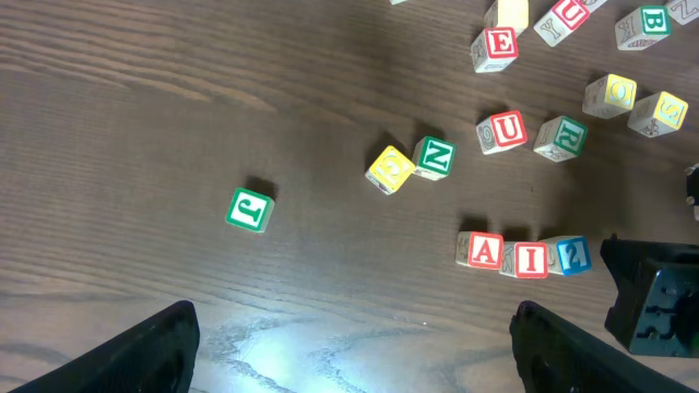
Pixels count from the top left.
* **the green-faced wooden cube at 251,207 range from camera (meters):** 0.291
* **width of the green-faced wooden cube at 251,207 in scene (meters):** 0.033
